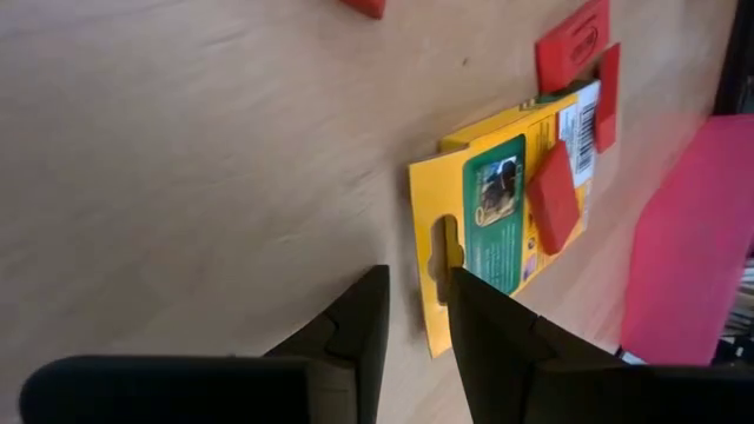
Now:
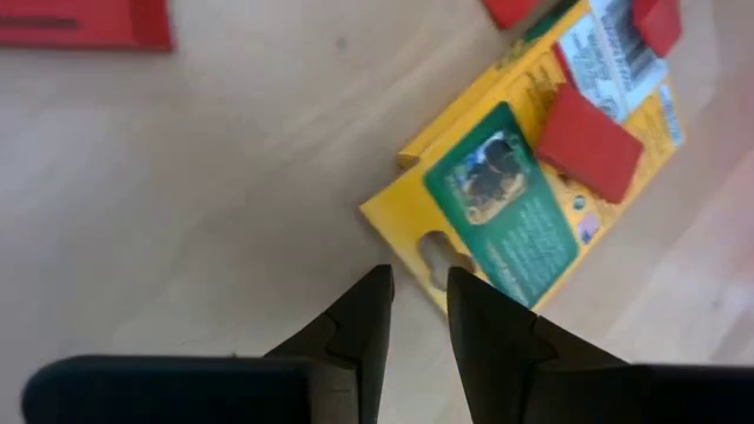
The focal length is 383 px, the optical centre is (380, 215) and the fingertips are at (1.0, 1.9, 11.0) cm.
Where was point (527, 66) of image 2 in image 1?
[542, 118]
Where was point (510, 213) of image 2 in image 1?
[497, 227]
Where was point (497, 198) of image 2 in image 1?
[496, 209]
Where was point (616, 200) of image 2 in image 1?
[553, 251]
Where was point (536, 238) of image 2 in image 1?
[503, 258]
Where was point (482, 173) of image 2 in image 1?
[496, 183]
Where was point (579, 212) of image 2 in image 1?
[529, 251]
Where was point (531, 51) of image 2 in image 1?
[544, 109]
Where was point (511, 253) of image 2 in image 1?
[487, 263]
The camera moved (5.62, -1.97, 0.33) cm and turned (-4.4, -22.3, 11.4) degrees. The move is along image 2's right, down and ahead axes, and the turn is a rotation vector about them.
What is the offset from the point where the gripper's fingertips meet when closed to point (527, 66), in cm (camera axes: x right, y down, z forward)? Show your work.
In image 1: (542, 118)
Lens distortion: small
With the camera's turn undone = (542, 118) rotated by (4.4, 22.3, -11.4) degrees = (737, -7)
Parallax in x = 737 - 527 = 210 px
Pixels from centre = 737 - 380 = 357 px
Depth = (focal length × move right - pixels from centre × move ahead) / parallax = (383 × 5.62 - 357 × 0.33) / 210 = (2152.46 - 117.81) / 210 = 2034.65 / 210 = 9.7 cm
Right of the camera = (x - centre x) × depth / focal length = (527 - 380) × 9.7 / 383 = 3.7 cm
Down from the camera = (y - centre y) × depth / focal length = (66 - 215) × 9.7 / 383 = -3.8 cm
From the fingertips = (right, down, depth) - fingertips = (3.7, -3.8, 9.7) - (1.0, 1.9, 11.0) = (2.7, -5.7, -1.3) cm
Between the fingers? no
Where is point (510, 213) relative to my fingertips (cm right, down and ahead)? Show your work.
In image 1: (497, 227)
Lens distortion: small
With the camera's turn undone = (497, 227) rotated by (4.4, 22.3, -11.4) degrees = (690, 150)
Parallax in x = 690 - 510 = 180 px
Pixels from centre = 690 - 380 = 310 px
Depth = (focal length × move right - pixels from centre × move ahead) / parallax = (383 × 5.62 - 310 × 0.33) / 180 = (2152.46 - 102.3) / 180 = 2050.16 / 180 = 11.4 cm
Right of the camera = (x - centre x) × depth / focal length = (510 - 380) × 11.4 / 383 = 3.9 cm
Down from the camera = (y - centre y) × depth / focal length = (213 - 215) × 11.4 / 383 = -0.1 cm
From the fingertips = (right, down, depth) - fingertips = (3.9, -0.1, 11.4) - (1.0, 1.9, 11.0) = (2.9, -2.0, 0.4) cm
Between the fingers? maybe
